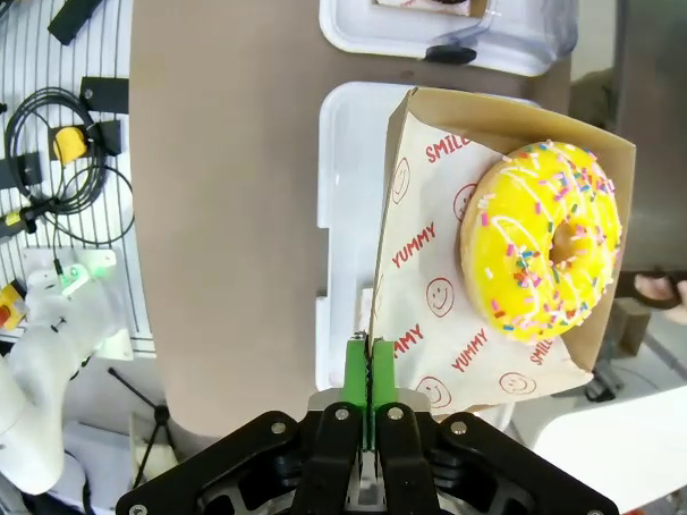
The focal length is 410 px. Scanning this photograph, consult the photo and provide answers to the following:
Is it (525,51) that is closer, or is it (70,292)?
(525,51)

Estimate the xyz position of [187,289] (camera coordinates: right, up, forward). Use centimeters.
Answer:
(-22.1, -4.5, 55.4)

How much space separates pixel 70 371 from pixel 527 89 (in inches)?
30.95

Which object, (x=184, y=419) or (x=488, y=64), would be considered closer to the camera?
(x=488, y=64)

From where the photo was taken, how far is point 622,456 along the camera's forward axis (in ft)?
2.693

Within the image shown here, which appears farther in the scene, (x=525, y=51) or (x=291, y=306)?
(x=291, y=306)

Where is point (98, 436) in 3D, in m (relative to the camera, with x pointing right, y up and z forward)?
(-1.212, -0.875, 1.644)

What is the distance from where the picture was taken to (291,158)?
0.501 meters

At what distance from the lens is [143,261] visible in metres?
0.535

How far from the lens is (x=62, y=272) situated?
2.048ft

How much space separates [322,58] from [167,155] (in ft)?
0.758

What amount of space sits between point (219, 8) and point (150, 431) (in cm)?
180.3

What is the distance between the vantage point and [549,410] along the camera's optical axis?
763 mm

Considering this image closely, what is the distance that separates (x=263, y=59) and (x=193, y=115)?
0.111m

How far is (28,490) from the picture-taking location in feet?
1.242

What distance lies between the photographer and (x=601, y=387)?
3.838 feet

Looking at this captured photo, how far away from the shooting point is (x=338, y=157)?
49.5cm
